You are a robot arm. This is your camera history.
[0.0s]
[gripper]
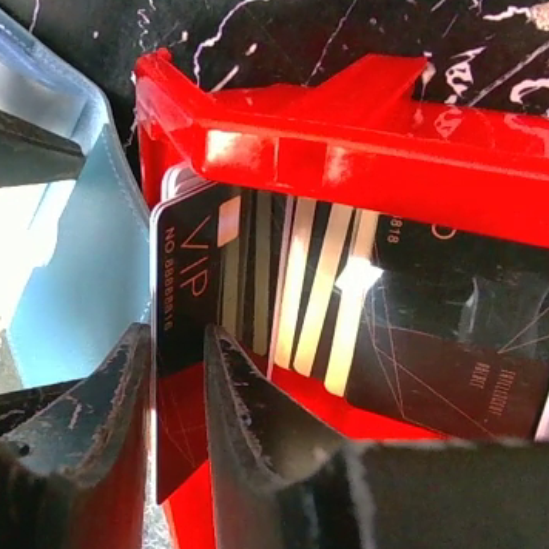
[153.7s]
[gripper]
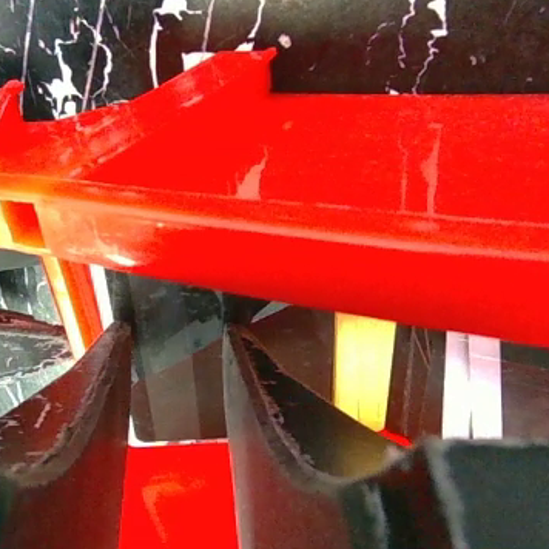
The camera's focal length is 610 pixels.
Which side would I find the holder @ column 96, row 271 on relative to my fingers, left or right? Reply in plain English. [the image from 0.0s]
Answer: Confirmed: left.
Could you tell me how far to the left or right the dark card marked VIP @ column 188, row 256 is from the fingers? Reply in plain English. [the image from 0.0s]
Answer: Estimate: 0.002 m right.
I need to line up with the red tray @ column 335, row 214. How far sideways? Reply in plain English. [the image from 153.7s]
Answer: 0.017 m right to line up with the red tray @ column 335, row 214.
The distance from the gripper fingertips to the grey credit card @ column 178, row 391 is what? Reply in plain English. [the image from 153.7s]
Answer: Around 0.017 m, I'd say.
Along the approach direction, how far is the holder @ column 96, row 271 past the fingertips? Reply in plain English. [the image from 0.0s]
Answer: About 0.037 m, forward only.
